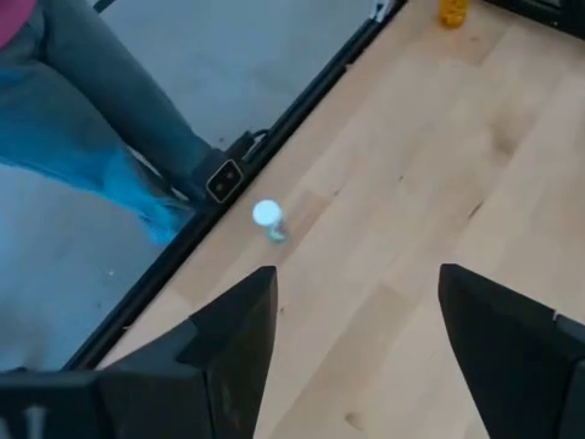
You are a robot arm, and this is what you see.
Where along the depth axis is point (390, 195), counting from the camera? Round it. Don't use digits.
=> Seventeen inches
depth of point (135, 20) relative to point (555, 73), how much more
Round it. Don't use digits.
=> Fifty-four inches
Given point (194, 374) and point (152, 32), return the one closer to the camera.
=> Point (194, 374)
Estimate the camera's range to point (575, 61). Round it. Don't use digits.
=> Eighteen inches
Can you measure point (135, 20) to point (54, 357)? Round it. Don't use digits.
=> Fifty-seven inches
